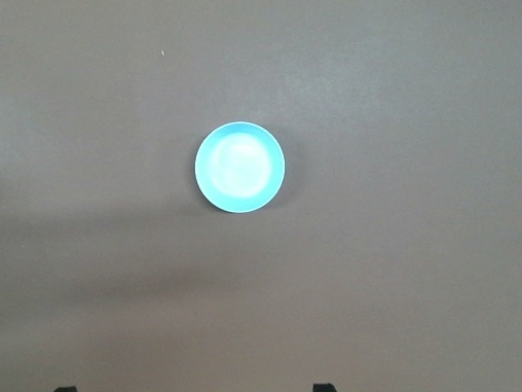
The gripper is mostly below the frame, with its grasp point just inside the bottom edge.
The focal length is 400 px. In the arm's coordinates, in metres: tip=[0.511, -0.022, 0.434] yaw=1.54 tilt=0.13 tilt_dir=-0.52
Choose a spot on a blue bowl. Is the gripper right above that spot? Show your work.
Blue bowl: at (238, 163)
Where the gripper would land: (230, 218)
Offset right in the picture ~ 0.013 m
Offset up in the picture ~ 0.080 m
Picture right, in the arm's axes = (cos(yaw), sin(yaw)) = (cos(1.54), sin(1.54)) = (0.031, 1.000)
Picture up, in the arm's axes = (-sin(yaw), cos(yaw)) = (-1.000, 0.031)
Move = offset right * picture right + offset up * picture up = 0.013 * (0.031, 1.000) + 0.080 * (-1.000, 0.031) = (-0.080, 0.015) m
Goal = tip + move = (0.511, -0.022) + (-0.080, 0.015) = (0.431, -0.007) m
Distance to move = sqrt((-0.080)**2 + 0.015**2) = 0.081 m
Lined up (within 0.02 m)? 0.081 >= 0.02, so no
